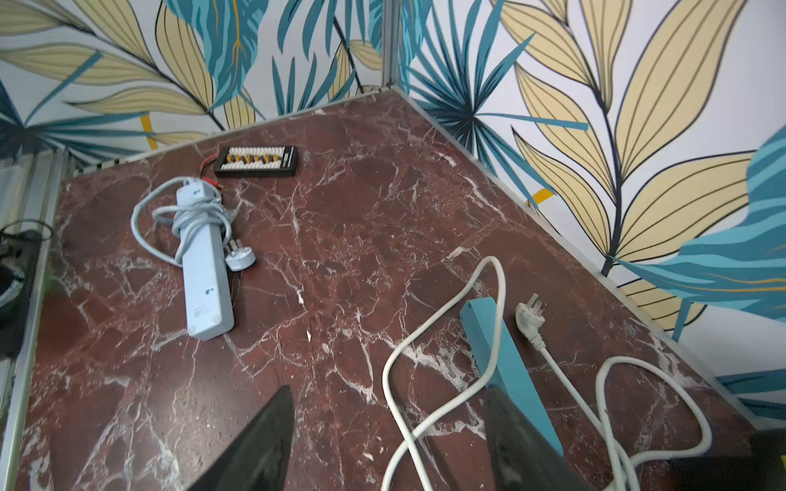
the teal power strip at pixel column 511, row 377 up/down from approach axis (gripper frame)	16.1 cm down
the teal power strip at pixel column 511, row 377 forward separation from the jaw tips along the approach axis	13.9 cm
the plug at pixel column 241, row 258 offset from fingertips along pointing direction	27.1 cm
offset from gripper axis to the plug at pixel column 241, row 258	20.5 cm to the left, 10.4 cm down
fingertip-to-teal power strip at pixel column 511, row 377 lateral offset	13.1 cm to the right
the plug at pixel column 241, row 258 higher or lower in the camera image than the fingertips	higher
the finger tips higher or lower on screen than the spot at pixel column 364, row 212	lower
